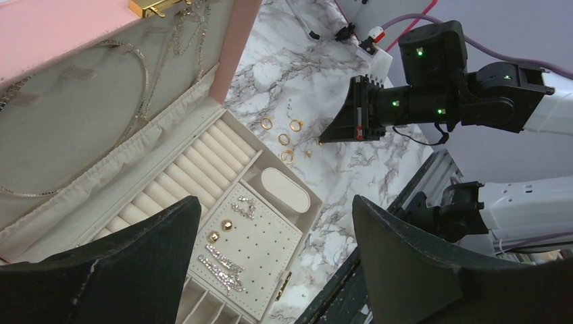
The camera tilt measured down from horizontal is 49 degrees.
